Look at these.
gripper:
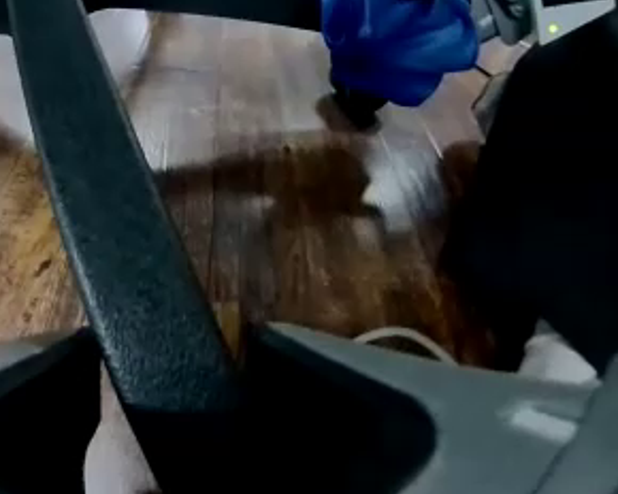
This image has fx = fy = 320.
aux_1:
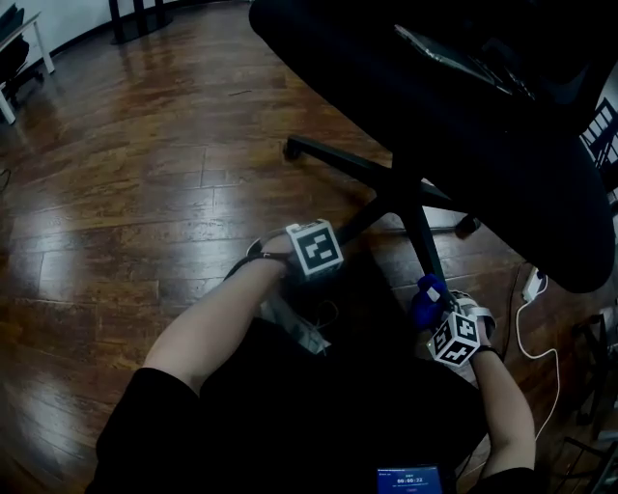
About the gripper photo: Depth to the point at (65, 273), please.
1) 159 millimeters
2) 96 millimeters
1)
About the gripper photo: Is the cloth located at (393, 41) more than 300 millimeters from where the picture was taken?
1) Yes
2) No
2)
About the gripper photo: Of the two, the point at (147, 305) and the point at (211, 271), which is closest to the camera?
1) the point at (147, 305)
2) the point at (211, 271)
1)
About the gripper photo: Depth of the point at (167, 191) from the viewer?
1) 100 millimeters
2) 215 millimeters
2)
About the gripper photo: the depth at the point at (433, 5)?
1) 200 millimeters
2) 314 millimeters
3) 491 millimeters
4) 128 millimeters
1)
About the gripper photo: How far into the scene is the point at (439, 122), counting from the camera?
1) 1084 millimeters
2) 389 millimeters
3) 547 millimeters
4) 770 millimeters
2)
